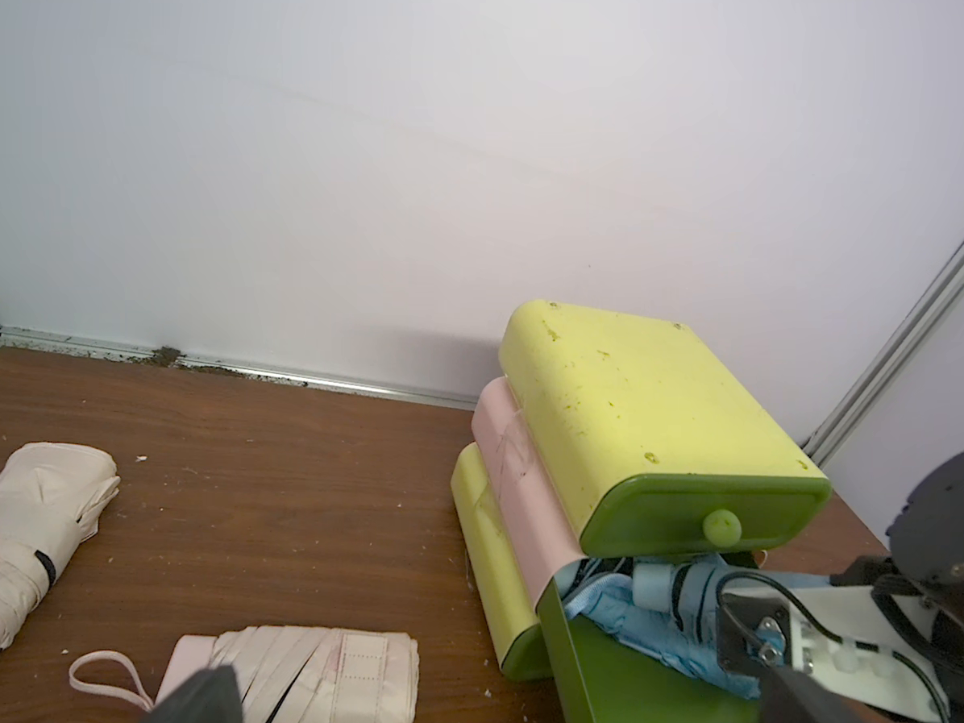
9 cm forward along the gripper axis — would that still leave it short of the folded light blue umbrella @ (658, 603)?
Yes

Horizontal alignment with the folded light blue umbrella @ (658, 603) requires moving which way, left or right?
Right

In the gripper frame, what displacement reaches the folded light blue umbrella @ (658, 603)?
11.4 cm to the right, 20.1 cm down, 19.4 cm forward

